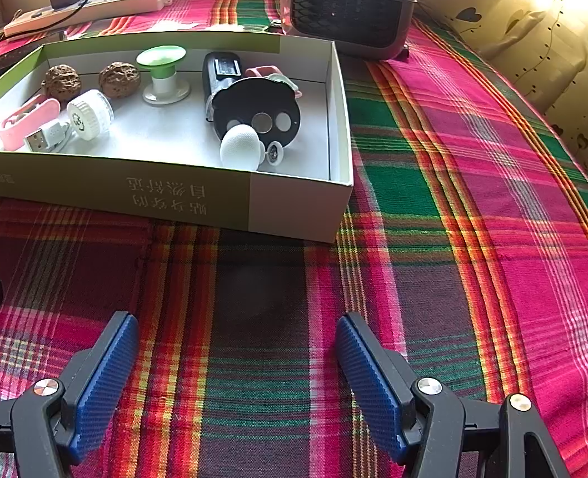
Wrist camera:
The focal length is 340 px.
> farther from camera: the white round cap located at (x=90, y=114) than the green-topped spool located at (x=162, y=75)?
No
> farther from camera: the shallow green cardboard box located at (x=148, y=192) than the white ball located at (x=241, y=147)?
No
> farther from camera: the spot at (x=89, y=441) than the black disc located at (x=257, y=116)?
No
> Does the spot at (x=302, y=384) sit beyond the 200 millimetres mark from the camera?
No
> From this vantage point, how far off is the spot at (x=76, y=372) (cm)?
Approximately 7.1 centimetres
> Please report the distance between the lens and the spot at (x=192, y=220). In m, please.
Approximately 0.142 metres
